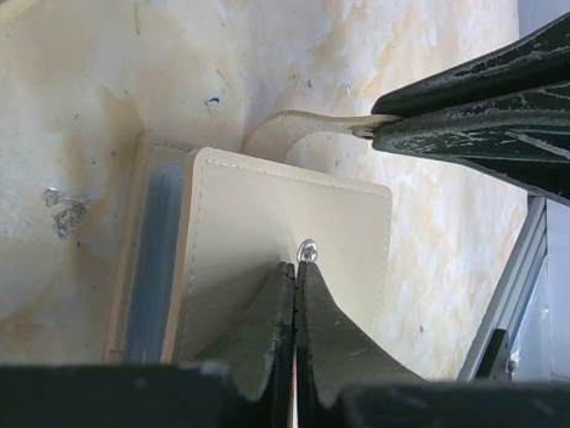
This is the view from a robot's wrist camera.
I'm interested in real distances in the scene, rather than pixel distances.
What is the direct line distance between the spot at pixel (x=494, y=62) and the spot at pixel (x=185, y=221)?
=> Roughly 0.085 m in a straight line.
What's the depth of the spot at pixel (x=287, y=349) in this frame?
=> 0.089 m, roughly.
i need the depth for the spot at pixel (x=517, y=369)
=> It's roughly 0.528 m from the lens.
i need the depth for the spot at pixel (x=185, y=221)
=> About 0.119 m.
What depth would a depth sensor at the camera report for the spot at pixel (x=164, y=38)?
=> It's 0.143 m away.
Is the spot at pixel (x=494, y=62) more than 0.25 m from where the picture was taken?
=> No.
